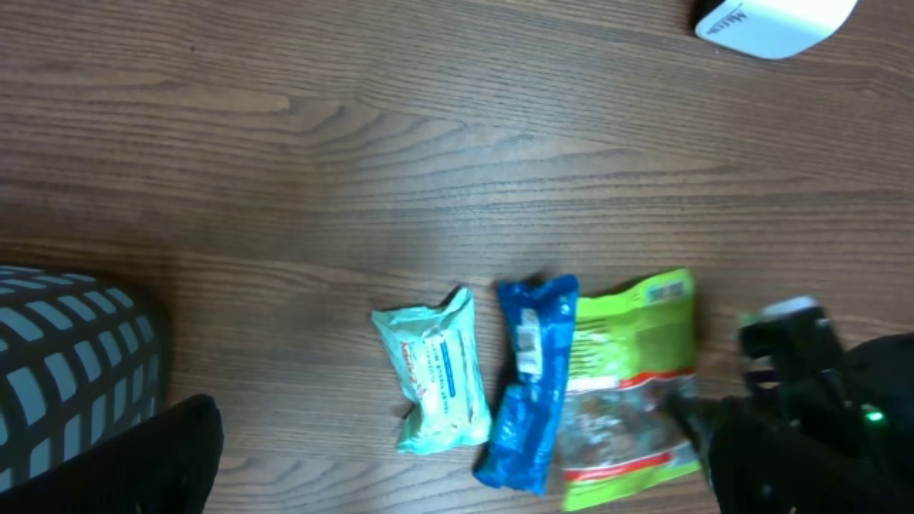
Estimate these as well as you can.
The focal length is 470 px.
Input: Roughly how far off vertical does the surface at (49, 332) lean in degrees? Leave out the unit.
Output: 8
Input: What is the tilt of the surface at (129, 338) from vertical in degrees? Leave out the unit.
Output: 7
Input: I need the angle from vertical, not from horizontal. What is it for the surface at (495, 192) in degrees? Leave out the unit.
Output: 90
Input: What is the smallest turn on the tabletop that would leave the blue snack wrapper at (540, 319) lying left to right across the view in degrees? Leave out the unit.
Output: 83
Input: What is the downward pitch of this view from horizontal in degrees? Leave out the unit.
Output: 79
